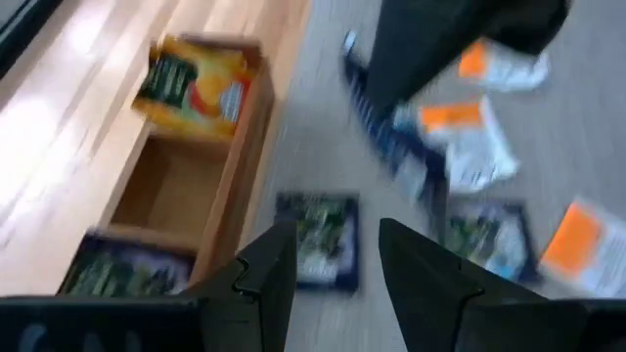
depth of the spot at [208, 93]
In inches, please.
It's roughly 9.6 inches from the lens.
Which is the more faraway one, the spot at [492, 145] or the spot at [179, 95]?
It's the spot at [492, 145].
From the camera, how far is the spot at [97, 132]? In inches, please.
Approximately 11.5 inches.
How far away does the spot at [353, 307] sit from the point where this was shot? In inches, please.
I'd estimate 8.6 inches.
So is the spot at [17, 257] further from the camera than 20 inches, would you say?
No.
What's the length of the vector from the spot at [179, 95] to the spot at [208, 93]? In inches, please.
Around 0.8 inches.
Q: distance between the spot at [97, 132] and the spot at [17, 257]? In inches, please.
That's roughly 4.7 inches.
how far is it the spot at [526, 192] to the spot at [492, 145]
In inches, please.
Best guess: 1.9 inches.
